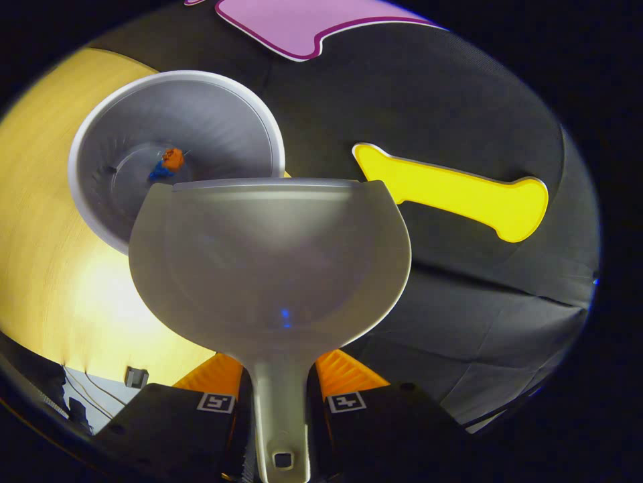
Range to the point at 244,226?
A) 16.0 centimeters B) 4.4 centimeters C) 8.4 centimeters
A
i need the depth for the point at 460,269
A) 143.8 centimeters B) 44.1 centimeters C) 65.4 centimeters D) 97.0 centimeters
B
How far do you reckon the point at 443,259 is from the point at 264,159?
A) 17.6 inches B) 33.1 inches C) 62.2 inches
A
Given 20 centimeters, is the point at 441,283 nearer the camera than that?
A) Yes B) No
B
